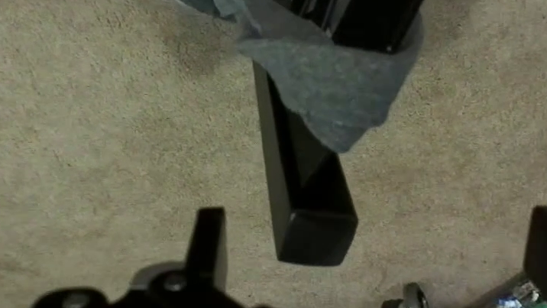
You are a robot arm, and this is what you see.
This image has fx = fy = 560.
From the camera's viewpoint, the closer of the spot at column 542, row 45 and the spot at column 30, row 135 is the spot at column 542, row 45.
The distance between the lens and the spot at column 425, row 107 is 1.1 m.
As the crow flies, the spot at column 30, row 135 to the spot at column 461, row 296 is 1.1 m.
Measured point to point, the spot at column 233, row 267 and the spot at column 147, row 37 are 0.6 m apart.
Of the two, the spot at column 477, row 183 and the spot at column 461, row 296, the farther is the spot at column 461, row 296.
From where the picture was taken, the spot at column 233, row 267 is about 1.4 m away.
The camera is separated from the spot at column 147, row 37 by 1.1 m.
